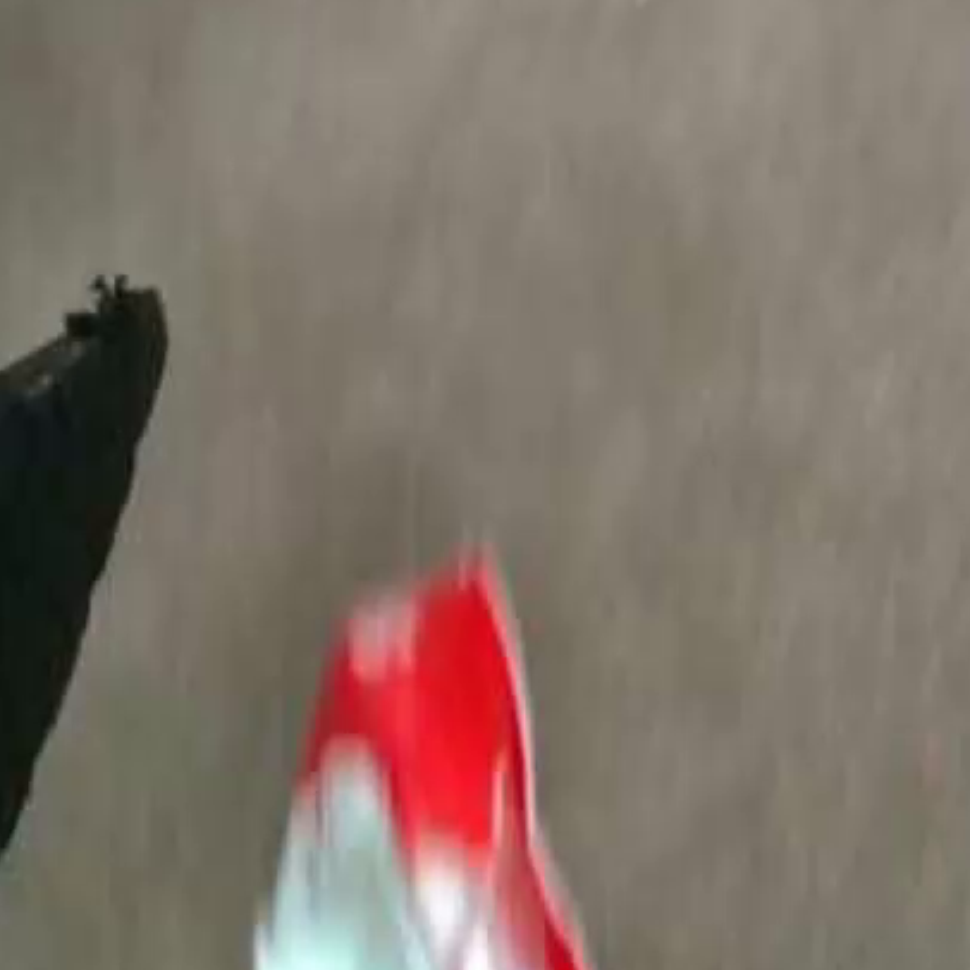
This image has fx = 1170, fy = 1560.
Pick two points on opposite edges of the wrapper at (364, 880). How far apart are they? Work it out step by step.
Actual span ~ 7.5 cm
Edges: (262, 912), (541, 827)
Span in pixels = sqrt((541 - 262)**2 + (912 - 827)**2) = 292 px
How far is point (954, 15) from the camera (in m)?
0.46
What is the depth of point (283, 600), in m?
0.33
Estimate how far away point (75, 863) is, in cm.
29.7
